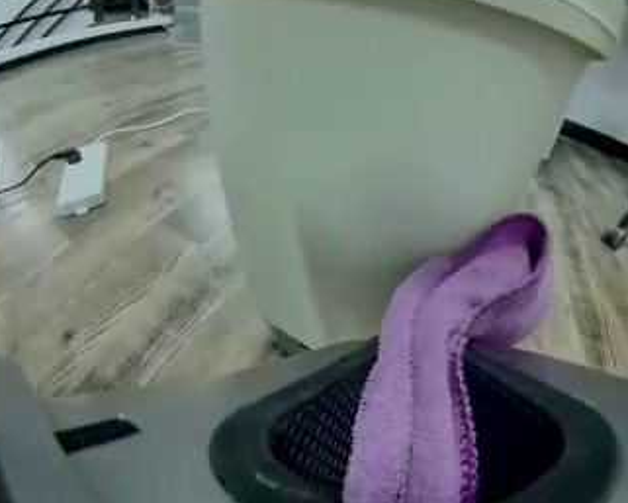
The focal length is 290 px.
In camera coordinates, the cloth at x=423, y=400 has a depth of 83 mm.
Straight-line distance, the point at x=159, y=257 to the cloth at x=423, y=400: 471 mm.
The real-world distance between the point at x=439, y=75 and the point at x=179, y=30 is approximately 2812 mm.
The distance from the camera to the point at x=159, y=257 comes out to 469 mm.
From the point at x=421, y=374 to the point at x=167, y=218 it is 535 mm.
The distance from the camera to the point at x=167, y=218 is 529 mm.
Comparing how far the point at x=235, y=298 and the point at x=421, y=374 are from the camera, the farther is the point at x=235, y=298.
